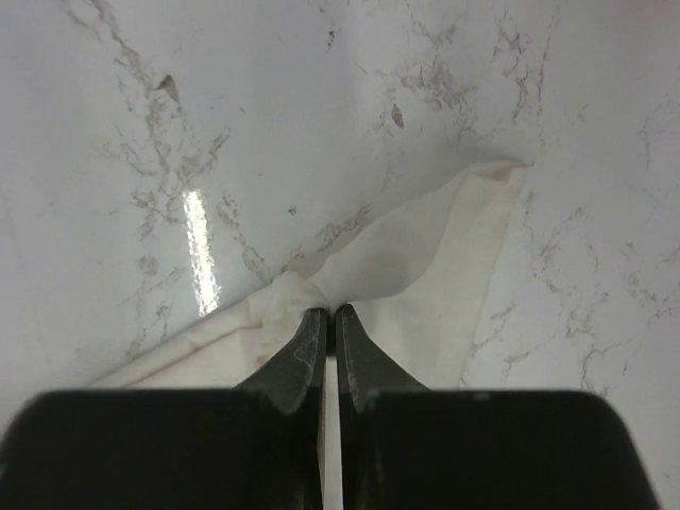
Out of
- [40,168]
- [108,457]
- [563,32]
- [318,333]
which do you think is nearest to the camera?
[108,457]

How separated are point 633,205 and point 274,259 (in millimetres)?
217

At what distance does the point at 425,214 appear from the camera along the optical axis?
0.240 m

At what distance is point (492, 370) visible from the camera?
27.1cm

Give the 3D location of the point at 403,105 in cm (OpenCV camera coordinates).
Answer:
(3.7, -8.4, 23.2)

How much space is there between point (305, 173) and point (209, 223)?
6.5cm

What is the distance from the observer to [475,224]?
23.9 centimetres

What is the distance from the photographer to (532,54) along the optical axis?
8.87 inches

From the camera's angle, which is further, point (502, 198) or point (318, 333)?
point (502, 198)

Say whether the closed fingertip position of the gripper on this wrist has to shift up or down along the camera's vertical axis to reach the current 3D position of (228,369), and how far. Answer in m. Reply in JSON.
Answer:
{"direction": "down", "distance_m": 0.051}

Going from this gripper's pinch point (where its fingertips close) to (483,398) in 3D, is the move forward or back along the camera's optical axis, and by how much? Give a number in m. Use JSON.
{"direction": "back", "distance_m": 0.115}

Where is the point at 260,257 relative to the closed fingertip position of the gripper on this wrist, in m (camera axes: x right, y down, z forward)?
(-0.045, -0.020, 0.106)

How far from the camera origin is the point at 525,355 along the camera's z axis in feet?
0.880

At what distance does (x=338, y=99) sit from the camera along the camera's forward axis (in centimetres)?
23.2

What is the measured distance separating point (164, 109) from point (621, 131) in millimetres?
260

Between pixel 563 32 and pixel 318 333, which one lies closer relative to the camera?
pixel 318 333

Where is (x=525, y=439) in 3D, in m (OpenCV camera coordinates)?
(0.014, 0.014, 0.031)

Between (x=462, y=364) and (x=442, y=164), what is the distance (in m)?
0.128

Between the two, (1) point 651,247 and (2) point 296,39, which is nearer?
(2) point 296,39

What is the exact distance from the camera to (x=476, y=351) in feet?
0.879

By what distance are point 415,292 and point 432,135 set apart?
0.297ft

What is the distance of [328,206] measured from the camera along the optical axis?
24.6 cm

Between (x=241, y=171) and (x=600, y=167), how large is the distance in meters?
0.209

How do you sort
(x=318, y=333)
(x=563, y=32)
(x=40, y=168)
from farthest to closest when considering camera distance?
(x=40, y=168) > (x=563, y=32) > (x=318, y=333)

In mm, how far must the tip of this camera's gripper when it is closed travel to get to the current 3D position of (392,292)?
93

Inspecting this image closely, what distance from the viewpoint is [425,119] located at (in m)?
0.234

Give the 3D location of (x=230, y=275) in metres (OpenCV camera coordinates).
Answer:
(-0.067, 0.012, 0.257)
